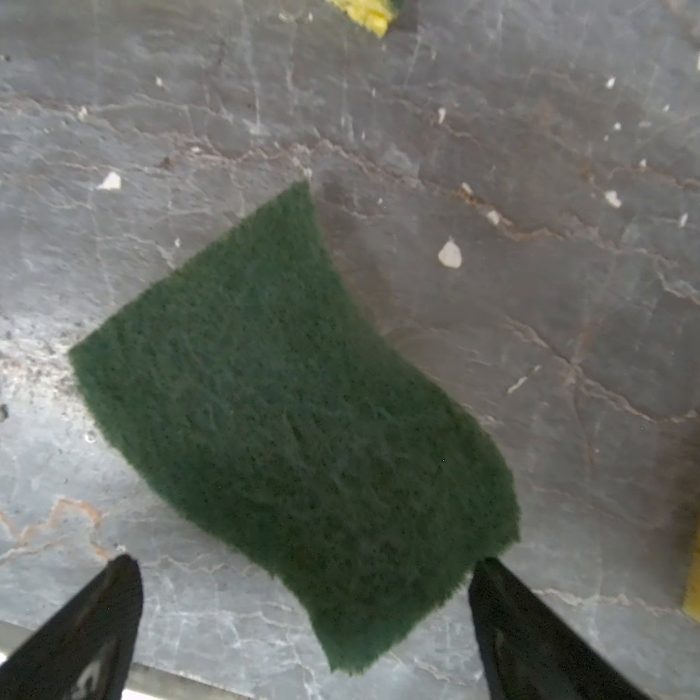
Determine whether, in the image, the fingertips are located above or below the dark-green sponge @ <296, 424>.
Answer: Below.
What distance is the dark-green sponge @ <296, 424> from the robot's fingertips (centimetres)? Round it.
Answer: 3 cm.
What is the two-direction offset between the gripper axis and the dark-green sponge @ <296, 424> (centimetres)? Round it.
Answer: Left 1 cm / up 3 cm.
